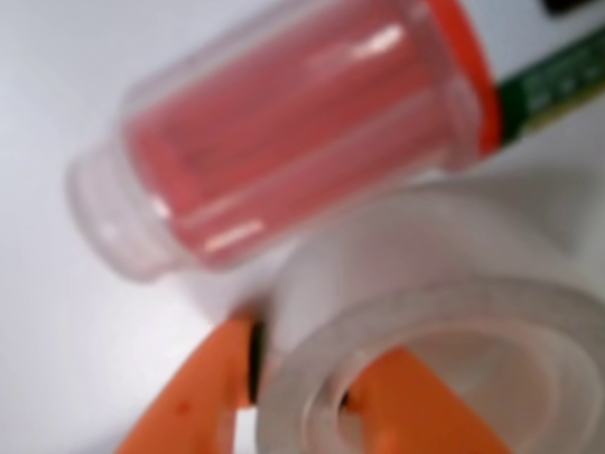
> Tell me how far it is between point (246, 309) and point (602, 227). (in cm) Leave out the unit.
4.9
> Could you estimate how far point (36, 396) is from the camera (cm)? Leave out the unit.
6.7
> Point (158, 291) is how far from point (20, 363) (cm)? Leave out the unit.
2.1
